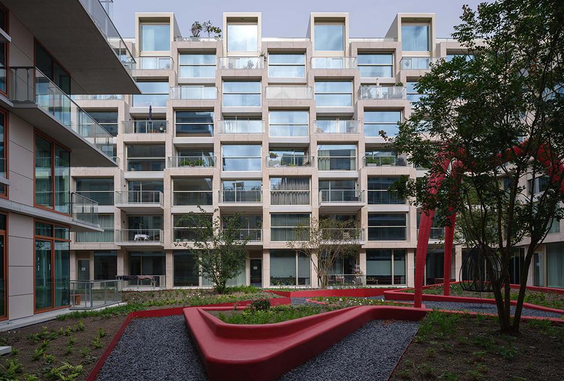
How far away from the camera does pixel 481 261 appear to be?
17655 mm

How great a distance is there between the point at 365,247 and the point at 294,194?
22.2 feet

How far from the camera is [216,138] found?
38794 mm

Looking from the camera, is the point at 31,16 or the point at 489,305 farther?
the point at 489,305

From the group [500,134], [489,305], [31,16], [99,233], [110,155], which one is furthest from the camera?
[99,233]

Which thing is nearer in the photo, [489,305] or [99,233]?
[489,305]

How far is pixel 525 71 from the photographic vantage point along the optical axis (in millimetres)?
11654

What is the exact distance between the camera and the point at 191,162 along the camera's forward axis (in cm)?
3860

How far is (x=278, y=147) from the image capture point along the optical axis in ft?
134

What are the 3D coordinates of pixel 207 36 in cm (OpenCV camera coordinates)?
(-619, -1286, 4214)

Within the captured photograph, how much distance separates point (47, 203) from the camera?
1801 centimetres

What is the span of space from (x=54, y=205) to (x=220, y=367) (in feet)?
42.7

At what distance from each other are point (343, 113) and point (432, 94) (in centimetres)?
2997

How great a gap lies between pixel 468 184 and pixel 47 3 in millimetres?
13038

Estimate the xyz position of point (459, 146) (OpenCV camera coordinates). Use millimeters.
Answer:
(4027, -995, 11457)

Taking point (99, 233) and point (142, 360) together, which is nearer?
point (142, 360)

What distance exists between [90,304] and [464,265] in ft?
45.9

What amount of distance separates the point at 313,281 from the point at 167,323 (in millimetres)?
23860

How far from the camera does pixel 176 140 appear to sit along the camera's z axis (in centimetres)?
3897

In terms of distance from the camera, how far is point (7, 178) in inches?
600

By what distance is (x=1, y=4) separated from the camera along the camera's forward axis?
15100 mm

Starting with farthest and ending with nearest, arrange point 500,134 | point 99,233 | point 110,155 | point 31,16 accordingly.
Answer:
point 99,233 > point 110,155 > point 31,16 > point 500,134

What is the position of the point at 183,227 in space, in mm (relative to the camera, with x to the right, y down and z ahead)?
(-6555, 2450, 33498)
